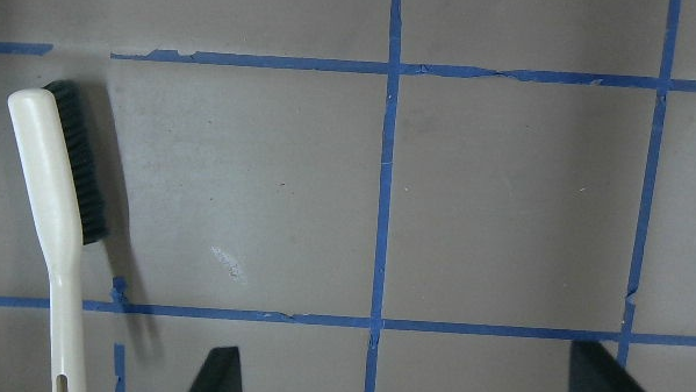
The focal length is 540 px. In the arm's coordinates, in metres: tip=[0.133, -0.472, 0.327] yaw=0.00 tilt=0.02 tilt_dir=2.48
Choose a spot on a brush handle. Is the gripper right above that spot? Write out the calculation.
Brush handle: at (65, 300)
Going straight down, the gripper lands at: (380, 188)
Offset right in the picture ≈ -0.265 m
Offset up in the picture ≈ -0.080 m
Picture right, in the arm's axes = (cos(yaw), sin(yaw)) = (cos(0.00), sin(0.00)) = (1.000, 0.000)
Picture up, in the arm's axes = (-sin(yaw), cos(yaw)) = (0.000, 1.000)
Move = offset right * picture right + offset up * picture up = -0.265 * (1.000, 0.000) + (-0.080) * (0.000, 1.000) = (-0.265, -0.080) m
Goal = tip + move = (0.133, -0.472) + (-0.265, -0.080) = (-0.132, -0.552) m
Length of the move = sqrt((-0.265)^2 + (-0.080)^2) = 0.277 m
Lined up (within 0.02 m)? 0.277 >= 0.02, so no
